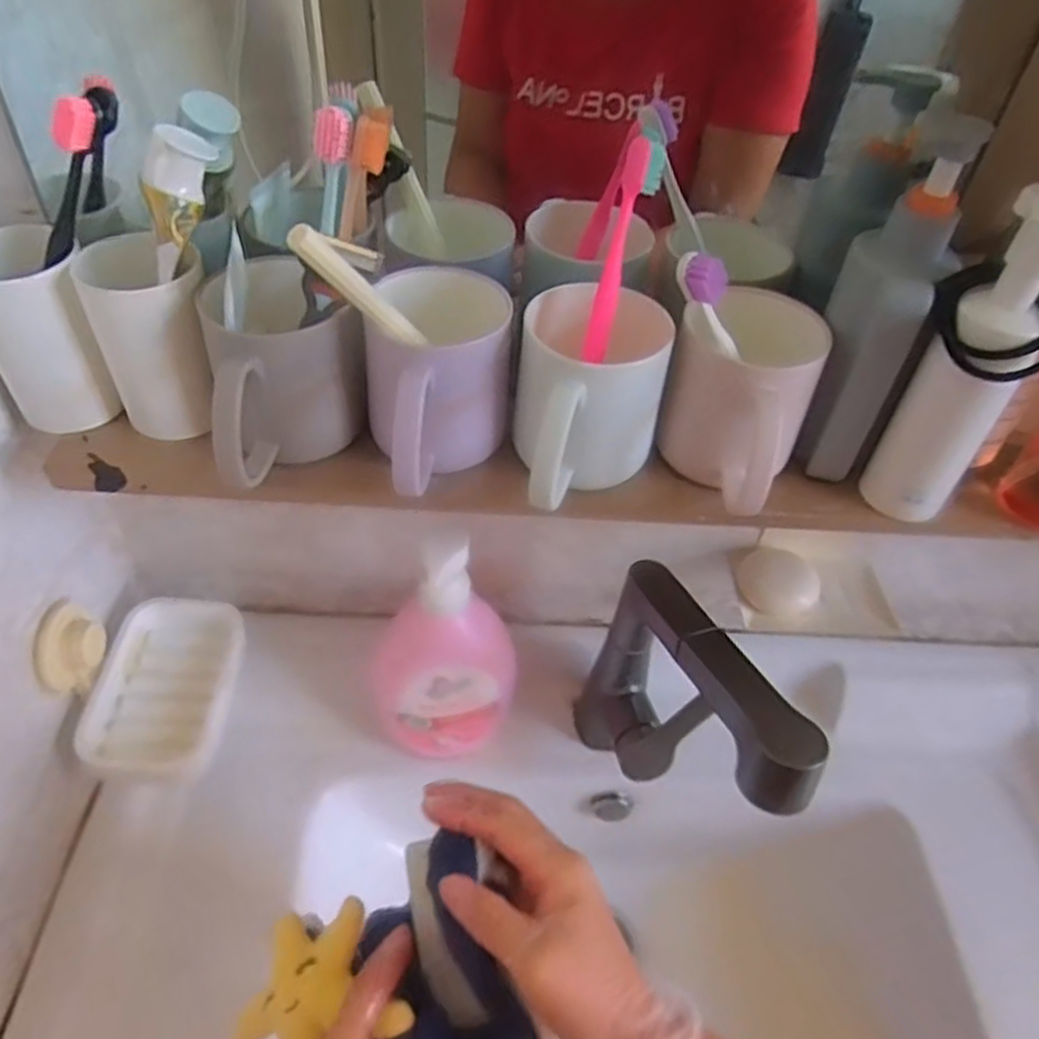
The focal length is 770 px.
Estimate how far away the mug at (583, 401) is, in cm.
41.8
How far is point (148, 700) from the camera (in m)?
0.55
